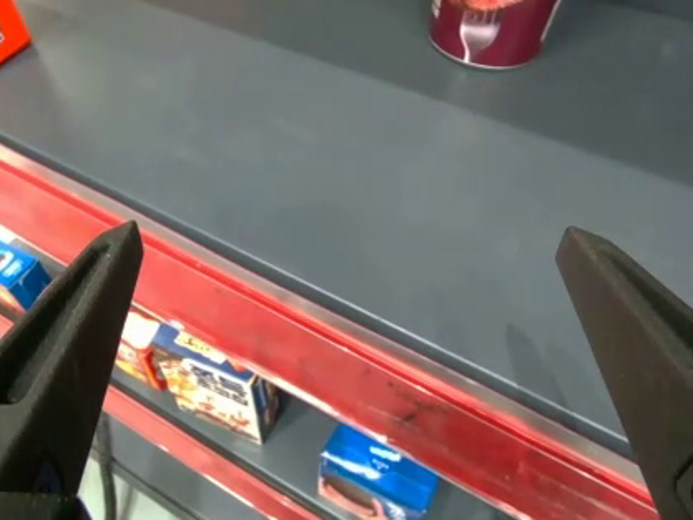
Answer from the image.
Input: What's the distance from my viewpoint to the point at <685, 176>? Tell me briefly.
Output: 12.0 inches.
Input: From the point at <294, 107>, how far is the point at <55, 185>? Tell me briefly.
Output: Roughly 5.4 inches in a straight line.
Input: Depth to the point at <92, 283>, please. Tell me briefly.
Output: 3.8 inches.
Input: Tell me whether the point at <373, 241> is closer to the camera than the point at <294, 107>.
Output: yes
